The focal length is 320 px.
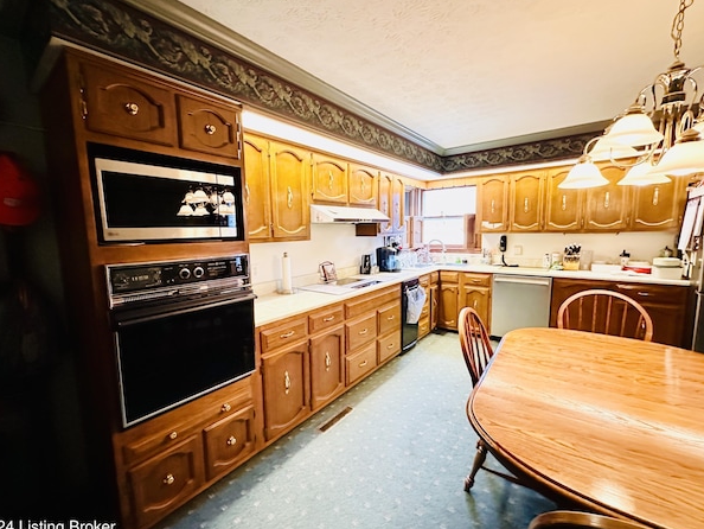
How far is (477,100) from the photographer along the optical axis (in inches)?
107

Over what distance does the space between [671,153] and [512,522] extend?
1.83 meters

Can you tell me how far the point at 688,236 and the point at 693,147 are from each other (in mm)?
2507

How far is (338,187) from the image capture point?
10.2 feet

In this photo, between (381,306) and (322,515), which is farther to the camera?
(381,306)

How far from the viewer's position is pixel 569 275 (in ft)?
11.7

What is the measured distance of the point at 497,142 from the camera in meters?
4.05

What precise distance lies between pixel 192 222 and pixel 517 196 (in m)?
3.97

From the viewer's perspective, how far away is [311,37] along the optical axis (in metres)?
1.79

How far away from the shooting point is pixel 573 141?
11.9 ft

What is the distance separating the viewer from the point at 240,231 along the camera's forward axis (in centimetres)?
180

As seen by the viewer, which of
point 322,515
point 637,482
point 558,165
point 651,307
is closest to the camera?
point 637,482

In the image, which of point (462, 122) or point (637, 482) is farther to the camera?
point (462, 122)

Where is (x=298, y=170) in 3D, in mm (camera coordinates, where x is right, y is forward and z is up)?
(-461, 2661, 794)

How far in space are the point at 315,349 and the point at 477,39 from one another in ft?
7.44

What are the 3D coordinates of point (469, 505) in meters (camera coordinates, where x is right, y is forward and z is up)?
(0.63, 1.70, -1.30)

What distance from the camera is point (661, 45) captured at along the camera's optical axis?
6.43 ft

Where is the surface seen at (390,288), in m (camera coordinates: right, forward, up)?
(0.40, 3.36, -0.26)

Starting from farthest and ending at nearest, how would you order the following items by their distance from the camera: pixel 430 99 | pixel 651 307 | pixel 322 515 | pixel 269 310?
pixel 651 307, pixel 430 99, pixel 269 310, pixel 322 515

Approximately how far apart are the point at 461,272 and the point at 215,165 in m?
3.46

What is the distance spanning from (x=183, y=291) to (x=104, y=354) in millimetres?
403

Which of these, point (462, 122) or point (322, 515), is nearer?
point (322, 515)

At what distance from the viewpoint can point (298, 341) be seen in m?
2.25
